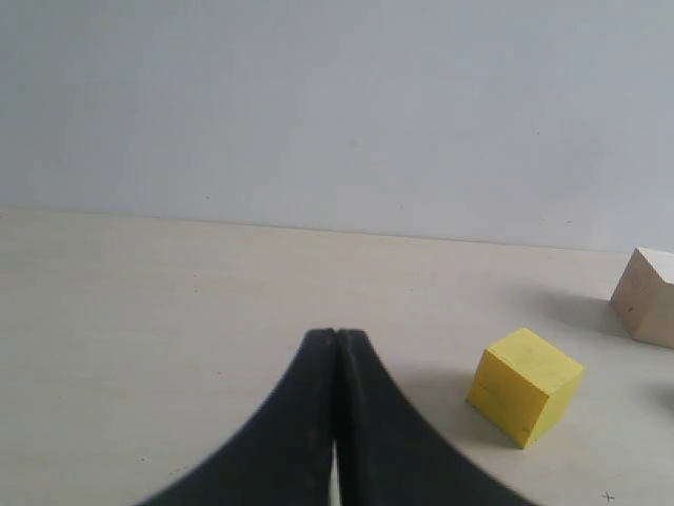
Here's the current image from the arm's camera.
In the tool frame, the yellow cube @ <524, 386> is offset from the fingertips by 14.6 cm right, 18.5 cm down and 23.7 cm forward.
